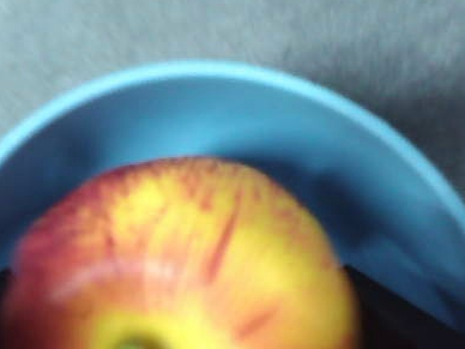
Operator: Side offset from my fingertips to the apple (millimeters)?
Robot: 1 mm to the left
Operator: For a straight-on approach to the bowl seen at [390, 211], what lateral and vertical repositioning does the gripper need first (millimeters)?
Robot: 45 mm to the right and 19 mm up
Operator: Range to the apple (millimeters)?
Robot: 85 mm
